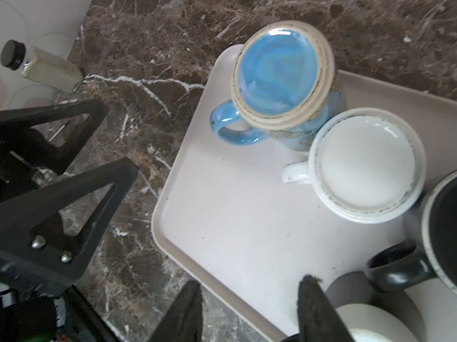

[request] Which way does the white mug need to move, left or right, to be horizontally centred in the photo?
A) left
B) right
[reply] A
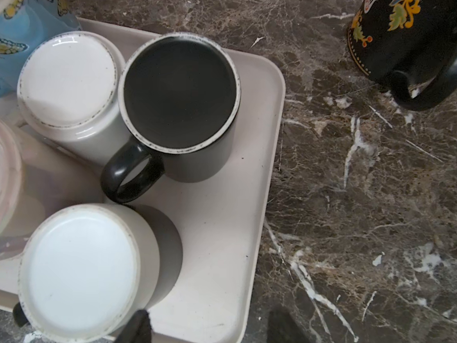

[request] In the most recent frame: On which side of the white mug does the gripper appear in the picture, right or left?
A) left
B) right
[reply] B
